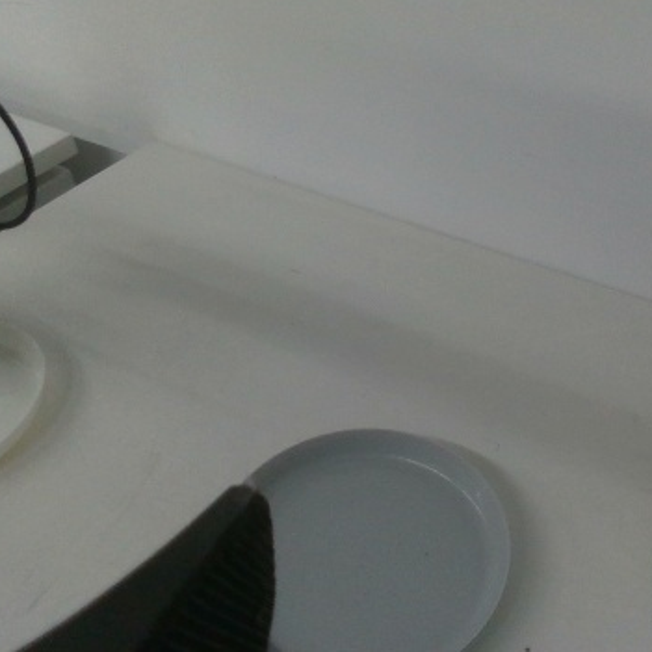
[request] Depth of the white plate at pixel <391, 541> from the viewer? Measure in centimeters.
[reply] 52.8 centimetres.
